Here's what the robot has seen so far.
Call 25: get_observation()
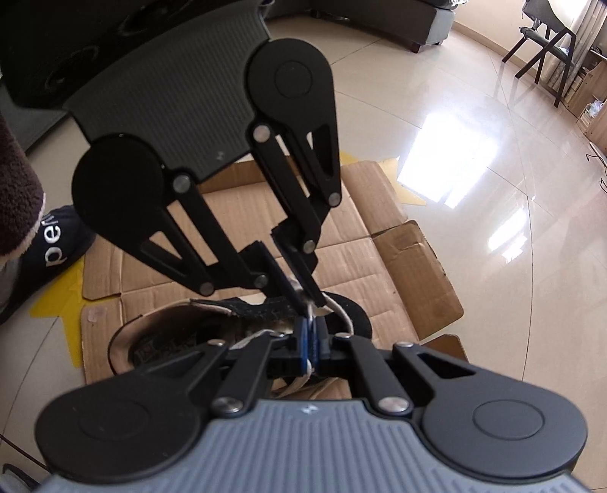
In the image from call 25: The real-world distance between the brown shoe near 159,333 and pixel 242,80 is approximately two hundred twenty-three millimetres.
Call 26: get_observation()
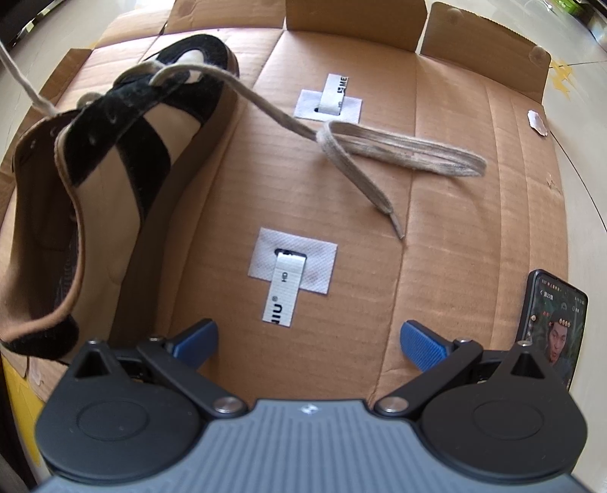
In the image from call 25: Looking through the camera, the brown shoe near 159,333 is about two hundred twenty-five millimetres away.
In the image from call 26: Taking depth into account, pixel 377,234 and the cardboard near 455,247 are fifty-two millimetres apart.
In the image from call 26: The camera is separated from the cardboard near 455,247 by one hundred sixty millimetres.
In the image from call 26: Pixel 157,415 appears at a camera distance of forty-seven millimetres.
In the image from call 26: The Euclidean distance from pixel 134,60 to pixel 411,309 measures three hundred seventeen millimetres.
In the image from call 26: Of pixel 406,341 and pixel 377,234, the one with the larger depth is pixel 377,234.
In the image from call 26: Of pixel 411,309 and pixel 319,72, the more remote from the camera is pixel 319,72.
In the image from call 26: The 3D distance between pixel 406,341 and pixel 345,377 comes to thirty-nine millimetres.
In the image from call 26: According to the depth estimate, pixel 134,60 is one hundred eighty-four millimetres from the camera.
